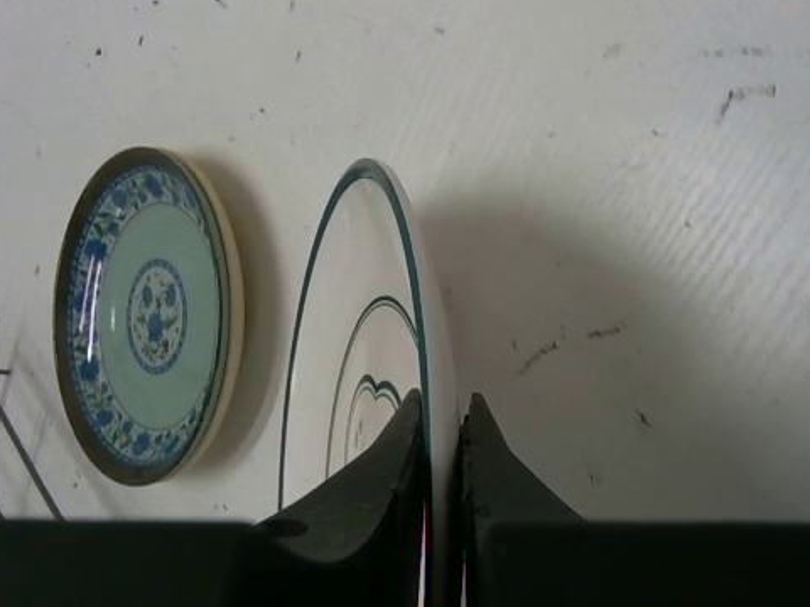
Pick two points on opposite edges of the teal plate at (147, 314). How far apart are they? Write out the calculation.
Physical span ≈ 14.7 cm
Edges: (148, 149), (148, 483)
Span in the image = 483 - 149 = 334 px
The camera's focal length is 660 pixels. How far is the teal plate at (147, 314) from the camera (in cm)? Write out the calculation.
Distance = focal length * physical span / span in the image = 660 * 14.7 / 334 = 29.0 cm
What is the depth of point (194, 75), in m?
0.304
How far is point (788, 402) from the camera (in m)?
0.154
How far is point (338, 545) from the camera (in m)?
0.068
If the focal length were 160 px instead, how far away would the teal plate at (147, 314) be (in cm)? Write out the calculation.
Distance = focal length * physical span / span in the image = 160 * 14.7 / 334 = 7.0 cm
